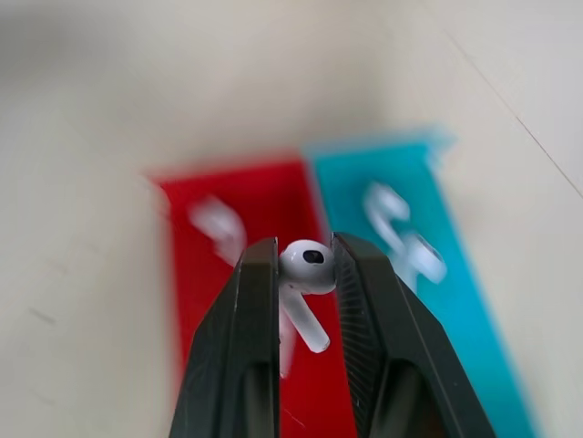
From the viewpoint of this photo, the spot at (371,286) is 0.069m away.
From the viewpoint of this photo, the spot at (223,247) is 0.196m away.
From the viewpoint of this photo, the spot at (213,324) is 0.065m away.
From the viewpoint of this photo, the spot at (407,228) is 0.191m away.
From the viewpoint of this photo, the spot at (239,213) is 0.201m away.
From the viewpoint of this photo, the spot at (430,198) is 0.199m away.
